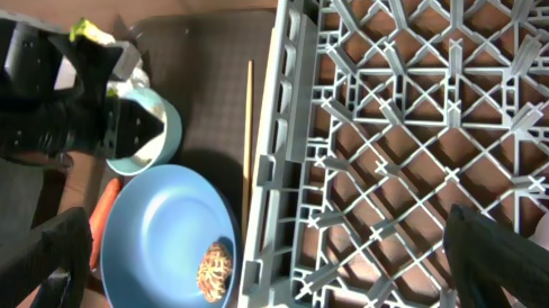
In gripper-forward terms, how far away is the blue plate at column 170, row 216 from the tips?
30.8 centimeters
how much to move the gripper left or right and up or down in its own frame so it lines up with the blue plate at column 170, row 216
Left: 13.6 centimeters / down: 26.8 centimeters
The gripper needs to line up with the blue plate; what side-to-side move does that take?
Left: 13.6 centimeters
